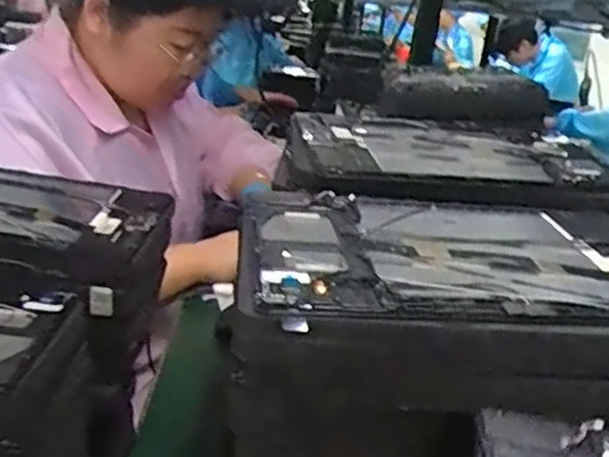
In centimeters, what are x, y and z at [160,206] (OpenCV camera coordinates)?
(-12.8, -1.9, 65.6)

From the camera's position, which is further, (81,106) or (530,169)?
(81,106)

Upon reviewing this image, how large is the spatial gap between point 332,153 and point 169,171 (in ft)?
1.747

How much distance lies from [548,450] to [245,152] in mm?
993

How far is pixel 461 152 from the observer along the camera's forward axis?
0.567 metres

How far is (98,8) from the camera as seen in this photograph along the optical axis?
86.6 centimetres

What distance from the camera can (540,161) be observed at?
1.824 ft

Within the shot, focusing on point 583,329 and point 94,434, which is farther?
point 94,434

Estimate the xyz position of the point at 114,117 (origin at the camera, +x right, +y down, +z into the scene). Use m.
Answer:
(-0.241, -0.142, 0.942)

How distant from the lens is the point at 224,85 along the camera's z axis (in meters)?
2.098

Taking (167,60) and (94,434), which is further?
(167,60)

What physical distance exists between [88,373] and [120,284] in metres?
0.069

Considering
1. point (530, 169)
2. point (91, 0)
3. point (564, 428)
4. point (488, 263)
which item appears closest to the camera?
point (564, 428)

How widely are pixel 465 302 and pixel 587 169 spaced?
259 millimetres

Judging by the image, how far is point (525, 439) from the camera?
0.308 metres

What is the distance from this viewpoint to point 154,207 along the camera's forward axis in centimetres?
65.0

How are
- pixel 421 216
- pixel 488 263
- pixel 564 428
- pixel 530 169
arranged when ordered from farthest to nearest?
pixel 530 169
pixel 421 216
pixel 488 263
pixel 564 428

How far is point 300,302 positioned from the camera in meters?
0.327

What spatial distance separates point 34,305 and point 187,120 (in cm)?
69.1

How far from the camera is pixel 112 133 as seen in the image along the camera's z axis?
95.2 centimetres

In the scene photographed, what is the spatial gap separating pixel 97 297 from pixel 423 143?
27.5 cm

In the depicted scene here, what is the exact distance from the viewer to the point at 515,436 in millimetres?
309

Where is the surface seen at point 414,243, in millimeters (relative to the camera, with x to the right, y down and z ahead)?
(61, 8, 404)
